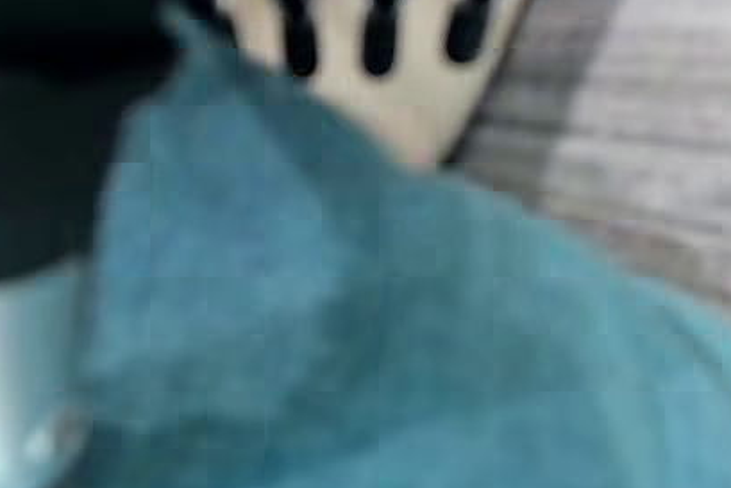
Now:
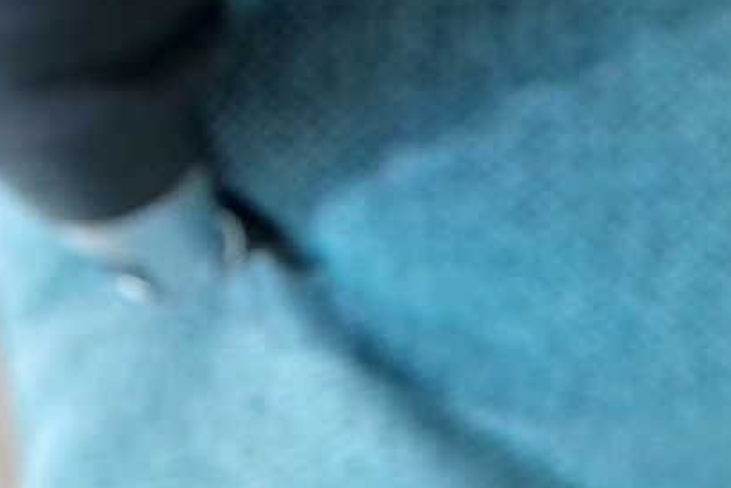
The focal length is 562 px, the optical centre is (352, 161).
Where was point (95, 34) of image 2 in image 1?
on the gripper
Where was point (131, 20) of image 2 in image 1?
on the gripper
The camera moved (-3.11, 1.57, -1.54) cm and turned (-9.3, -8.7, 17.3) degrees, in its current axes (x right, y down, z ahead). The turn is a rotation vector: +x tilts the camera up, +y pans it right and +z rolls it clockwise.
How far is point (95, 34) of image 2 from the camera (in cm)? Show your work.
Same point in image 1: it moves with the camera, so can't triangulate
Depth ≈ 7.0 cm
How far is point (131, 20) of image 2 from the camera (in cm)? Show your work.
Same point in image 1: it moves with the camera, so can't triangulate
Depth ≈ 7.1 cm
